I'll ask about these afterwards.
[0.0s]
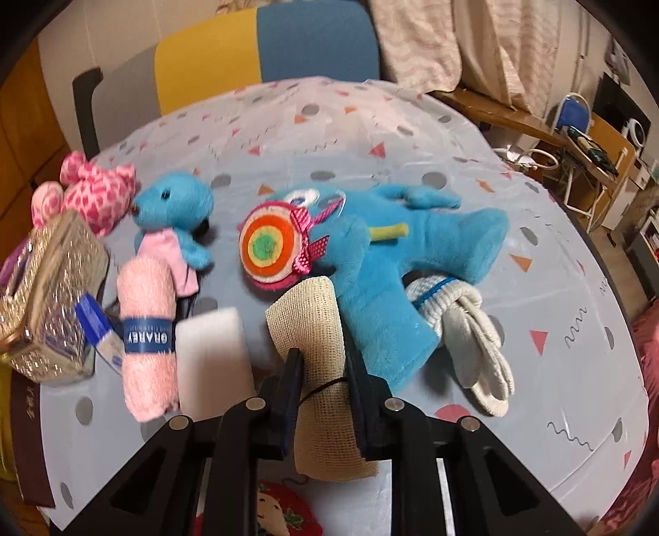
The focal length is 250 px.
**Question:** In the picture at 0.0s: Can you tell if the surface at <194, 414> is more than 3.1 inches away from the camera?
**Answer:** yes

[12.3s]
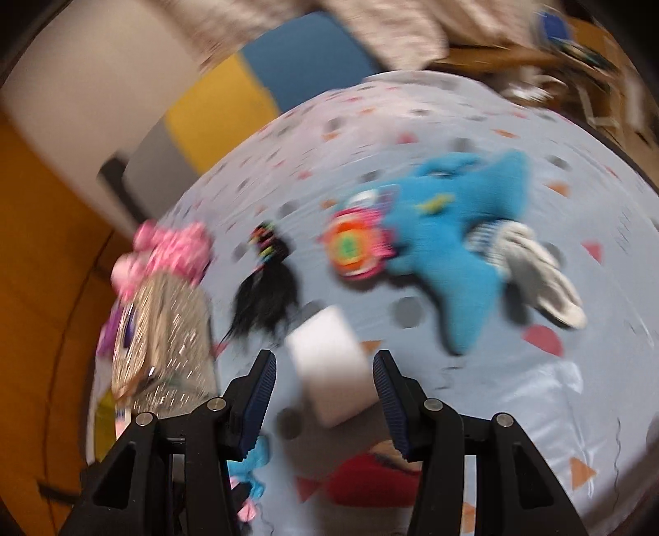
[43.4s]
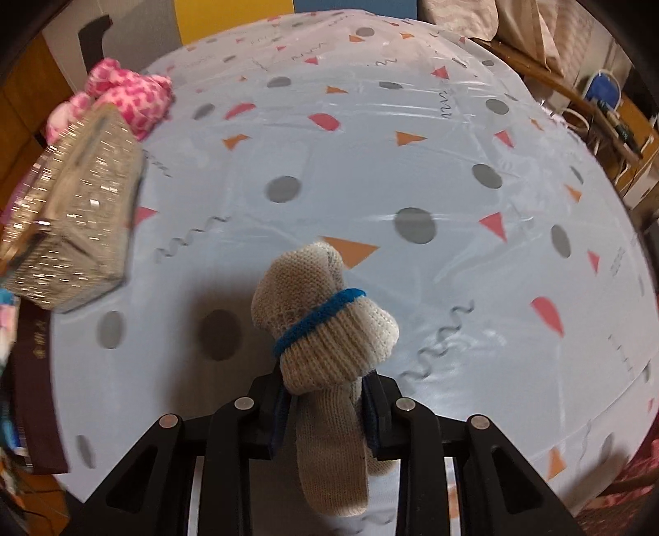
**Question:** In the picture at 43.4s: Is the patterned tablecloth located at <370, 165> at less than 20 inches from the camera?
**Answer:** yes

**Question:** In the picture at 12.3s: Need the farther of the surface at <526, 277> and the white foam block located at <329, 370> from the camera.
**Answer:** white foam block located at <329, 370>

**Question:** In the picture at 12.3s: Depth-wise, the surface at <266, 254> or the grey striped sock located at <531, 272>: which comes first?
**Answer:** grey striped sock located at <531, 272>

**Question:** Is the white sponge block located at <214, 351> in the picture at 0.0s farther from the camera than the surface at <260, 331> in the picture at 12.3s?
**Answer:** no

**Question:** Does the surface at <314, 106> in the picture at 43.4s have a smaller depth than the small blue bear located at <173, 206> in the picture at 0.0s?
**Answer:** no

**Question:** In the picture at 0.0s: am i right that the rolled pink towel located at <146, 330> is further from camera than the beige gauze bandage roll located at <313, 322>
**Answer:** yes

